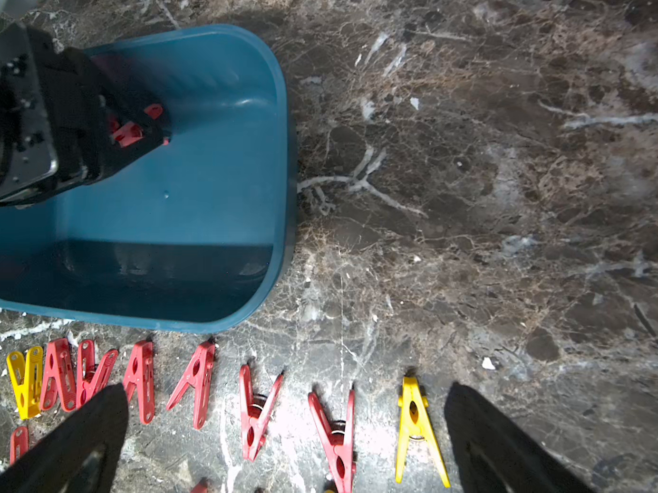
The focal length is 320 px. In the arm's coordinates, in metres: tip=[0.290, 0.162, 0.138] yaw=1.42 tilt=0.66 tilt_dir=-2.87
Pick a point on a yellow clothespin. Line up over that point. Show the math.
Yellow clothespin: at (413, 416)
Going straight down, the gripper lands at: (343, 321)
Gap right in the image ≈ 0.042 m
Gap up in the image ≈ -0.049 m
Image right, in the arm's axes = (cos(yaw), sin(yaw)) = (cos(1.42), sin(1.42)) = (0.150, 0.989)
Image up, in the arm's axes = (-sin(yaw), cos(yaw)) = (-0.989, 0.150)
Move = gap right × image right + gap up × image up = 0.042 × (0.150, 0.989) + (-0.049) × (-0.989, 0.150) = (0.055, 0.034) m
New position = tip + move = (0.290, 0.162) + (0.055, 0.034) = (0.345, 0.196) m
Length of the move = √(0.055² + 0.034²) = 0.065 m
Lined up already (within 0.02 m)? 0.065 ≥ 0.02, so no
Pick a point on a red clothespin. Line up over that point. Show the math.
Red clothespin: at (198, 375)
Going straight down, the gripper lands at: (343, 321)
Gap right in the image ≈ -0.103 m
Gap up in the image ≈ -0.040 m
Image right, in the arm's axes = (cos(yaw), sin(yaw)) = (cos(1.42), sin(1.42)) = (0.150, 0.989)
Image up, in the arm's axes = (-sin(yaw), cos(yaw)) = (-0.989, 0.150)
Move = gap right × image right + gap up × image up = -0.103 × (0.150, 0.989) + (-0.040) × (-0.989, 0.150) = (0.024, -0.108) m
New position = tip + move = (0.290, 0.162) + (0.024, -0.108) = (0.314, 0.054) m
Length of the move = √(0.024² + (-0.108)²) = 0.111 m
Lined up already (within 0.02 m)? 0.111 ≥ 0.02, so no
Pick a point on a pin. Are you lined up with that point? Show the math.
Pin: at (138, 377)
Going straight down, the gripper lands at: (343, 321)
Gap right in the image ≈ -0.156 m
Gap up in the image ≈ -0.046 m
Image right, in the arm's axes = (cos(yaw), sin(yaw)) = (cos(1.42), sin(1.42)) = (0.150, 0.989)
Image up, in the arm's axes = (-sin(yaw), cos(yaw)) = (-0.989, 0.150)
Move = gap right × image right + gap up × image up = -0.156 × (0.150, 0.989) + (-0.046) × (-0.989, 0.150) = (0.022, -0.161) m
New position = tip + move = (0.290, 0.162) + (0.022, -0.161) = (0.312, 0.001) m
Length of the move = √(0.022² + (-0.161)²) = 0.162 m
Lined up (within 0.02 m)? 0.162 ≥ 0.02, so no
